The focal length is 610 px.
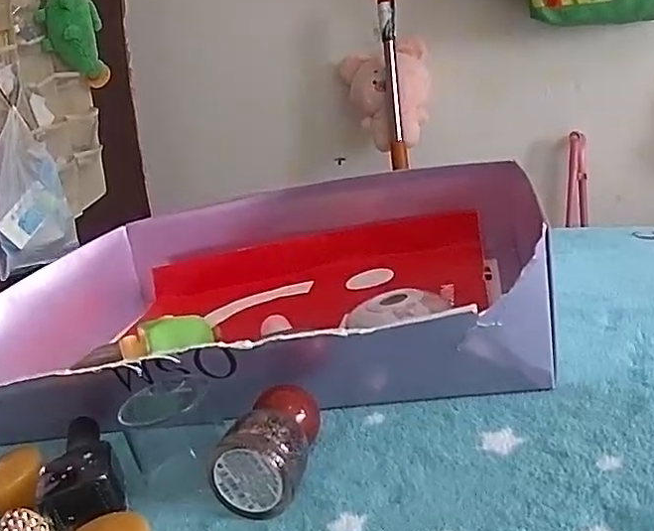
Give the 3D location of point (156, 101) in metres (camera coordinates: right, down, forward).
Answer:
(-0.453, -0.434, 1.499)

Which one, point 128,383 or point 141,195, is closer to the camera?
point 128,383

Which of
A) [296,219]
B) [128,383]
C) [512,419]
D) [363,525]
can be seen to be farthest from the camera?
[296,219]

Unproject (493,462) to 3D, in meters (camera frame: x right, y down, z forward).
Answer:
(0.054, 0.064, 0.186)

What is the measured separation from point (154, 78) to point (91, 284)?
3.917 ft

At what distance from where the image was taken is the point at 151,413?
0.857ft

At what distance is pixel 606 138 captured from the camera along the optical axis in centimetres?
121.7

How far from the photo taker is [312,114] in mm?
1398

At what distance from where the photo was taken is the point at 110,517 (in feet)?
0.577

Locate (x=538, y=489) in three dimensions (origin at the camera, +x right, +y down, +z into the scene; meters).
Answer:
(0.063, 0.067, 0.166)

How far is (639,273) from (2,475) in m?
0.361

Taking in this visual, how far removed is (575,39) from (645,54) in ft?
0.508

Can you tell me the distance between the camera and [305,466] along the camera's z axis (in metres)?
0.193

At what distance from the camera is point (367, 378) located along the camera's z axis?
0.765ft

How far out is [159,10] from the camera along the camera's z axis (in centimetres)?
143.1

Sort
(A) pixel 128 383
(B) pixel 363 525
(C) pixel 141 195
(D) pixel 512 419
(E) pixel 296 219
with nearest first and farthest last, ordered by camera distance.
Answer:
(B) pixel 363 525 < (D) pixel 512 419 < (A) pixel 128 383 < (E) pixel 296 219 < (C) pixel 141 195

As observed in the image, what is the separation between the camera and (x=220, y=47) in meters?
1.415

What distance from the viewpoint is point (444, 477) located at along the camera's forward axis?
18.4cm

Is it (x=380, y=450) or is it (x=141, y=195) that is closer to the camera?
(x=380, y=450)

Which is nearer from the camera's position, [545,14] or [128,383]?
[128,383]

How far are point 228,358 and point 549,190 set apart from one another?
118.7 cm

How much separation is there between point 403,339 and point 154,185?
4.760ft

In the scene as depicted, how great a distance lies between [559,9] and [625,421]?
3.563ft
